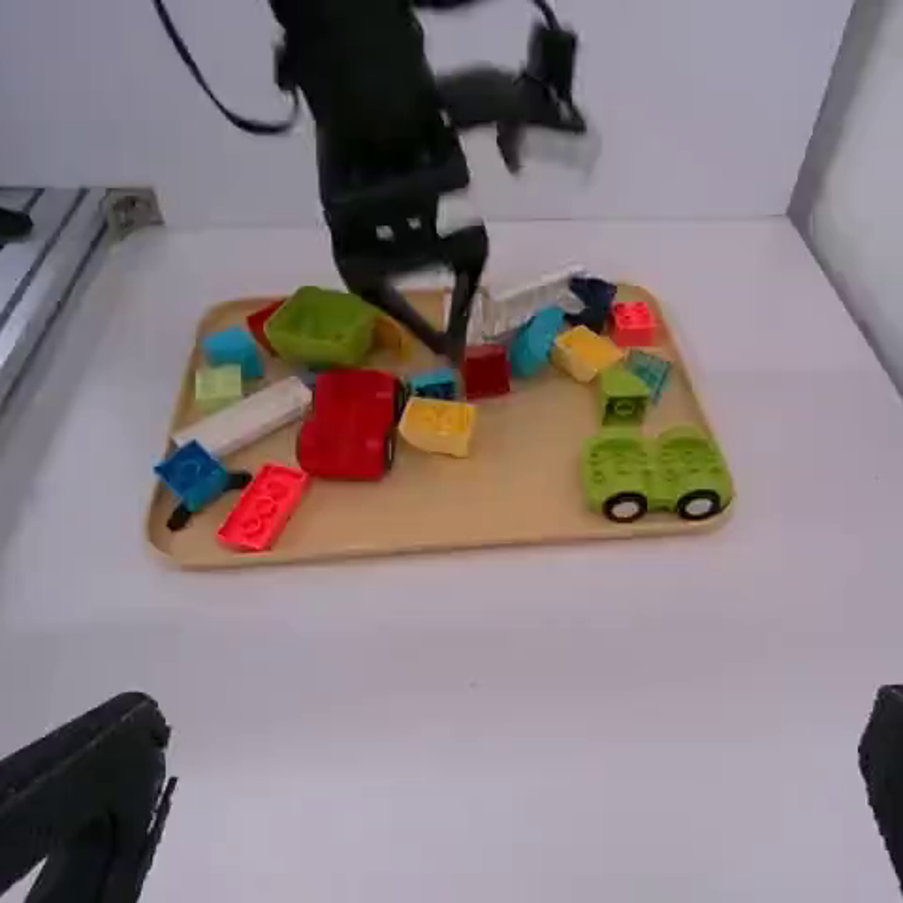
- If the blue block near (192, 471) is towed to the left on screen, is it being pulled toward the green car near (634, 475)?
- No
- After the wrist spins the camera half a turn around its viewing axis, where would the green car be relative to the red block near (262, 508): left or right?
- Left
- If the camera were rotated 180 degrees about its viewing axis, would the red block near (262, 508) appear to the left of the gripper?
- No
